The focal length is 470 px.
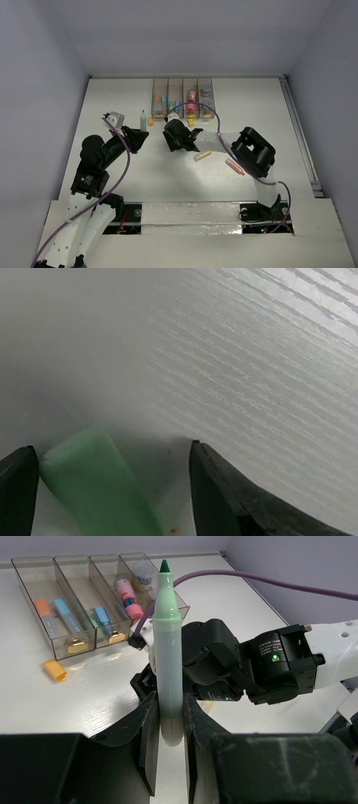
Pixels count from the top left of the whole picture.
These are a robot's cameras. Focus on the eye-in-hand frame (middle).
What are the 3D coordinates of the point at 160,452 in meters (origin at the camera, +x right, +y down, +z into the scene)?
(-0.006, 0.016, 0.154)

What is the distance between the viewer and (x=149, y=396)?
0.493ft

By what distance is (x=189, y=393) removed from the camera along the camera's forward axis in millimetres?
152

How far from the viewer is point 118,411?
15.0 cm

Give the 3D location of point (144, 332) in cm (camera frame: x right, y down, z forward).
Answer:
(-1.1, -2.2, 14.7)

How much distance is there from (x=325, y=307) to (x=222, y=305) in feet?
0.10

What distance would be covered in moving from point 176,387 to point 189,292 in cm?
3.0

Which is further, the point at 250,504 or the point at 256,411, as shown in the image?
the point at 256,411

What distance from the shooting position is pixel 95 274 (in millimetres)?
142

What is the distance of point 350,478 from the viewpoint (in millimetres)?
163

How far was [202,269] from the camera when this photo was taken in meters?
0.14

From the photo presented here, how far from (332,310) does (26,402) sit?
100mm

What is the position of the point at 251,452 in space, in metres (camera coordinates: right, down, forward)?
(0.023, 0.016, 0.157)

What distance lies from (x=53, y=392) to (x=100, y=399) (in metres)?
0.01

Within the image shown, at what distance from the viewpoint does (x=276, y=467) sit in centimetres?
15.9

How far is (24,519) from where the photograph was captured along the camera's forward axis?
0.13m

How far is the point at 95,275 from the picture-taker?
0.14 meters

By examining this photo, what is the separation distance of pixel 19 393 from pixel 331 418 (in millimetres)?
101

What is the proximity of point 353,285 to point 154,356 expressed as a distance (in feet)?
0.21

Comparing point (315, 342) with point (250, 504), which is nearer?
point (250, 504)
